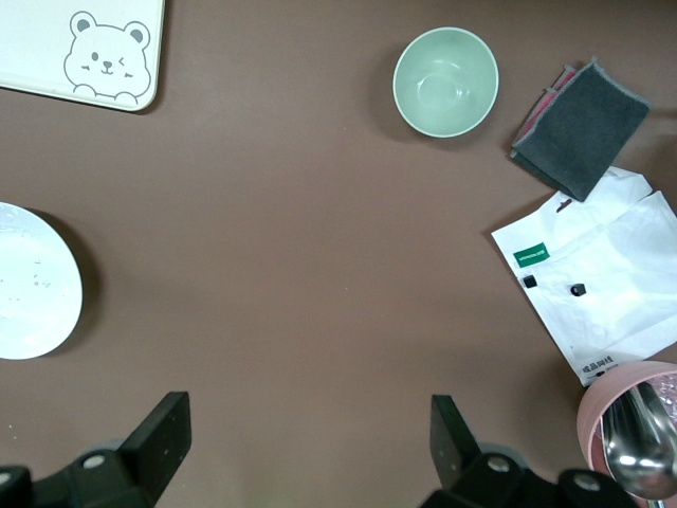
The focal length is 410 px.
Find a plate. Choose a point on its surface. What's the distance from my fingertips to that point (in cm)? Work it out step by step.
Where the fingertips would meet: pixel (314, 404), depth ≈ 16.4 cm
Plate: pixel (40, 283), depth ≈ 58.2 cm
Forward = object depth - fingertip depth = 58.2 - 16.4 = 41.8 cm
Right of the fingertips ≈ -42.1 cm
Down from the fingertips ≈ -2.0 cm
Total distance = √(forward² + right² + down²) = √(41.8² + (-42.1)² + (-2.0)²) = 59.4 cm
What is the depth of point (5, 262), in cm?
57.8
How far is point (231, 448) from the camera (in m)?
0.63
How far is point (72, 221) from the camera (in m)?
0.58
